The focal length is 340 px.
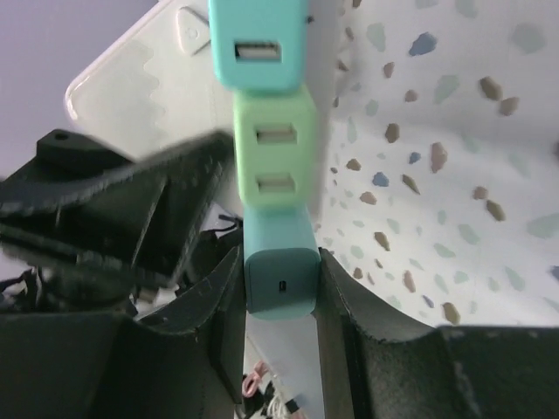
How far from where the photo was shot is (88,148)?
0.642 feet

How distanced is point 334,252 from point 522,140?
0.777 feet

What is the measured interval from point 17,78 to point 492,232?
27.88 inches

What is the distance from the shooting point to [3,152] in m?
0.58

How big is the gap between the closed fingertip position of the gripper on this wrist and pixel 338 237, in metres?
0.22

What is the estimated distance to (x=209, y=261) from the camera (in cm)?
49.6

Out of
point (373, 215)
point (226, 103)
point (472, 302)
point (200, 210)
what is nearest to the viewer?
point (226, 103)

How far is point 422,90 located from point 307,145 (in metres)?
0.13

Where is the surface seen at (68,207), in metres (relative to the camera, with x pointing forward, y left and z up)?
(0.157, 0.100, 0.003)

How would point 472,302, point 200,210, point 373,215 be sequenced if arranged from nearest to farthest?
point 200,210, point 472,302, point 373,215

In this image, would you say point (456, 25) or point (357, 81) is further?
point (357, 81)

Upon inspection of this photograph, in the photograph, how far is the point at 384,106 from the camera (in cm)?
23.7

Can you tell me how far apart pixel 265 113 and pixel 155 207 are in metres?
0.09

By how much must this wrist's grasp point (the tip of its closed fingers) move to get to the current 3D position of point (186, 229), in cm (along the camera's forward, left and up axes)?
(2.2, 4.8, 1.1)

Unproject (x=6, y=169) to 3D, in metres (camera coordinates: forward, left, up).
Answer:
(0.595, 0.491, 0.079)

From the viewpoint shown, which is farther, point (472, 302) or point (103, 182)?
point (472, 302)

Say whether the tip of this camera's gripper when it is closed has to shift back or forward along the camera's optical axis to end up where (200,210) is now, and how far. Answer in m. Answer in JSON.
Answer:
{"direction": "forward", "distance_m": 0.019}

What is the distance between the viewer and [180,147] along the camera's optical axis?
0.15 meters

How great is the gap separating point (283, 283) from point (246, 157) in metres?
0.05

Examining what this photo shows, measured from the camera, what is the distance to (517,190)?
179mm

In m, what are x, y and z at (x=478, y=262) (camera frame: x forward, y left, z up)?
(0.217, -0.122, -0.030)

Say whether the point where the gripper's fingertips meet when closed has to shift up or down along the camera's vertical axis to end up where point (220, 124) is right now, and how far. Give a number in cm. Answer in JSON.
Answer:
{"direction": "up", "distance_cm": 5.8}

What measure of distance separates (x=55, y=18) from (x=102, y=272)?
597 mm

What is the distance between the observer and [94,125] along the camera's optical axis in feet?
0.50

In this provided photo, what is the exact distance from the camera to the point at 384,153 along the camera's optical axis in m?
0.25

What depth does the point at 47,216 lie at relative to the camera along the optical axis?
158 millimetres

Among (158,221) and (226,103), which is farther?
(158,221)
